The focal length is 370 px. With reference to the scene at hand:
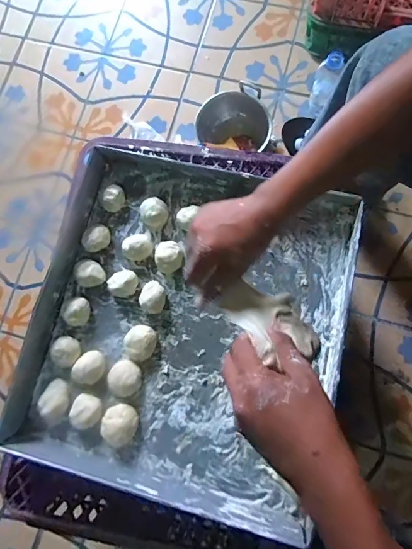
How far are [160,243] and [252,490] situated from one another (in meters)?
0.377

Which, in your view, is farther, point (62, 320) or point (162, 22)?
point (162, 22)

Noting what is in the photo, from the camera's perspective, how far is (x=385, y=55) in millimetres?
340

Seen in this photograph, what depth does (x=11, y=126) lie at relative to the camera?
984 millimetres

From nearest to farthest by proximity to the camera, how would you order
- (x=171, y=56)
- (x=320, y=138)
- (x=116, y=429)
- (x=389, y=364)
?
1. (x=320, y=138)
2. (x=116, y=429)
3. (x=389, y=364)
4. (x=171, y=56)

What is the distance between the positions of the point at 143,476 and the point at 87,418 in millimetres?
113

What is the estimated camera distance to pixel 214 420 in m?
0.617

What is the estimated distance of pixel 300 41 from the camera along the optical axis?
0.863 m

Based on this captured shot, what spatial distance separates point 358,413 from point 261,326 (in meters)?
0.595

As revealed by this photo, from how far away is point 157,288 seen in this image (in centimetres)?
61.9

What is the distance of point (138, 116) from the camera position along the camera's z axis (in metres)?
0.935

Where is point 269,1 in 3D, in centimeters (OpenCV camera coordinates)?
(17.5, -75.3, 88.2)

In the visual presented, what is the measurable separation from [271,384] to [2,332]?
2.687ft

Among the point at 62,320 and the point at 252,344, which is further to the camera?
the point at 62,320

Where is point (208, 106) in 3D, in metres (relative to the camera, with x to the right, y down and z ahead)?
(0.008, -0.388, 0.798)

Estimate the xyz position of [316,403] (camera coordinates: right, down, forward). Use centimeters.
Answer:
(9.8, 10.5, 34.6)

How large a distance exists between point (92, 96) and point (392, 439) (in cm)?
109.4

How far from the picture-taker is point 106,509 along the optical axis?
66.5 cm

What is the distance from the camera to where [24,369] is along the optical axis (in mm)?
666

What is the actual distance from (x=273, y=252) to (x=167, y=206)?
0.192m

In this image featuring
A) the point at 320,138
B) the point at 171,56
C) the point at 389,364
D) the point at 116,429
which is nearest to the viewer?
the point at 320,138

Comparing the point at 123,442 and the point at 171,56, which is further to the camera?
the point at 171,56

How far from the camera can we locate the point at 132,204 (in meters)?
0.645
